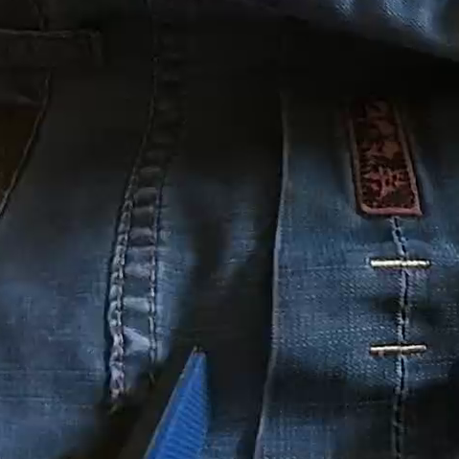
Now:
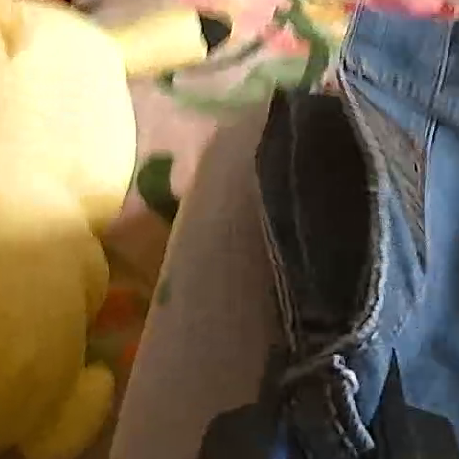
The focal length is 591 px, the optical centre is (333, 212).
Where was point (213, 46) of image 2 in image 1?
hidden
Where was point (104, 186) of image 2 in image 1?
out of view
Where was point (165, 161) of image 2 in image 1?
out of view
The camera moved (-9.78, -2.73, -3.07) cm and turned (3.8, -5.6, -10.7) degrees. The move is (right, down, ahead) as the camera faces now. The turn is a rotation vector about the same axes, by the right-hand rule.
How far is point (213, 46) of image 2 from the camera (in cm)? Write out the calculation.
Match in image 1: hidden, so can't triangulate
Depth: about 58.2 cm
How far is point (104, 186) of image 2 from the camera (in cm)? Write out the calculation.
Match in image 1: out of view, so can't triangulate
Depth: about 43.5 cm
